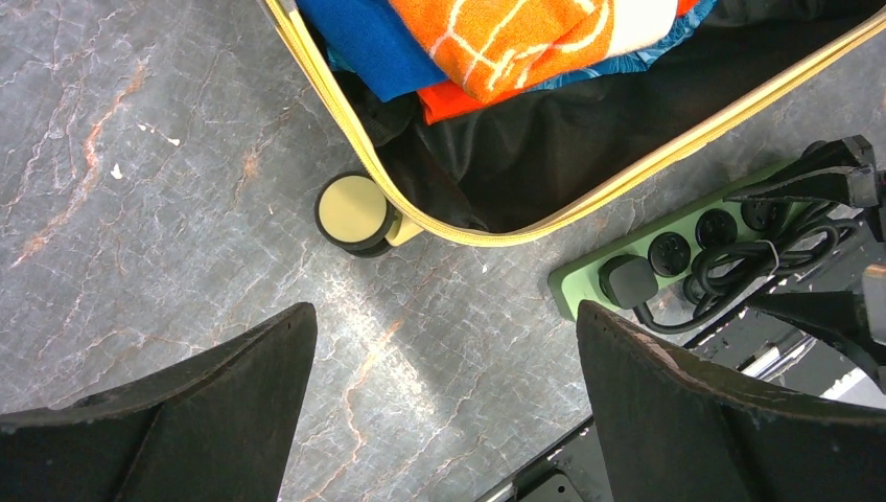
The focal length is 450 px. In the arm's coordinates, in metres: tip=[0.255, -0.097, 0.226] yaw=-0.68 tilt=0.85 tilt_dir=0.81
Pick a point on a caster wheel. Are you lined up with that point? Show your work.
Caster wheel: pixel (355, 213)
Going straight down, the gripper lands at: (421, 266)
Offset right in the image ~ -0.046 m
Offset up in the image ~ 0.040 m
Image right, in the arm's axes = (cos(yaw), sin(yaw)) = (cos(-0.68), sin(-0.68)) = (0.778, -0.629)
Image up, in the arm's axes = (-sin(yaw), cos(yaw)) = (0.629, 0.778)
Move = offset right * image right + offset up * image up = -0.046 * (0.778, -0.629) + 0.040 * (0.629, 0.778) = (-0.011, 0.060) m
Target = tip + move = (0.255, -0.097) + (-0.011, 0.060) = (0.244, -0.037) m
Length of the move = sqrt((-0.011)**2 + 0.060**2) = 0.061 m
Lined up (within 0.02 m)? 0.061 >= 0.02, so no
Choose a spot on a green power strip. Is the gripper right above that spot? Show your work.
Green power strip: pixel (574, 281)
Going straight down, the gripper lands at: (421, 266)
Offset right in the image ~ 0.120 m
Offset up in the image ~ -0.013 m
Image right, in the arm's axes = (cos(yaw), sin(yaw)) = (cos(-0.68), sin(-0.68)) = (0.778, -0.629)
Image up, in the arm's axes = (-sin(yaw), cos(yaw)) = (0.629, 0.778)
Move = offset right * image right + offset up * image up = 0.120 * (0.778, -0.629) + (-0.013) * (0.629, 0.778) = (0.085, -0.086) m
Target = tip + move = (0.255, -0.097) + (0.085, -0.086) = (0.340, -0.183) m
Length of the move = sqrt(0.085**2 + (-0.086)**2) = 0.121 m
Lined up (within 0.02 m)? 0.121 >= 0.02, so no
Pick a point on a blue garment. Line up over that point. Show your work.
Blue garment: pixel (360, 26)
Going straight down, the gripper lands at: (421, 266)
Offset right in the image ~ -0.039 m
Offset up in the image ~ 0.152 m
Image right, in the arm's axes = (cos(yaw), sin(yaw)) = (cos(-0.68), sin(-0.68)) = (0.778, -0.629)
Image up, in the arm's axes = (-sin(yaw), cos(yaw)) = (0.629, 0.778)
Move = offset right * image right + offset up * image up = -0.039 * (0.778, -0.629) + 0.152 * (0.629, 0.778) = (0.065, 0.143) m
Target = tip + move = (0.255, -0.097) + (0.065, 0.143) = (0.320, 0.046) m
Length of the move = sqrt(0.065**2 + 0.143**2) = 0.157 m
Lined up already (within 0.02 m)? 0.157 >= 0.02, so no
